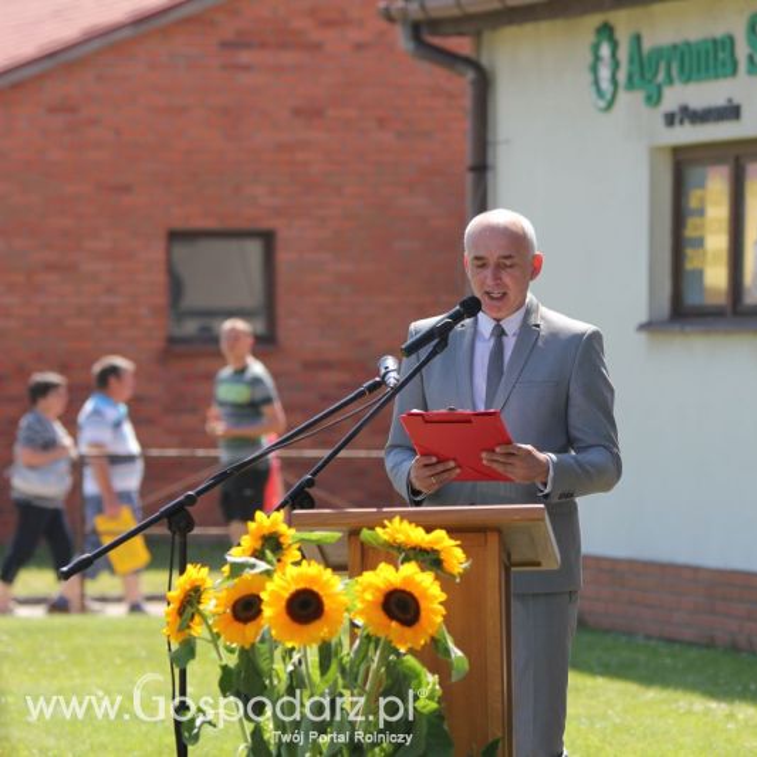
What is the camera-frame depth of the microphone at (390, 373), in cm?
1214.8
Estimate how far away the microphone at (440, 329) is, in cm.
1171.1
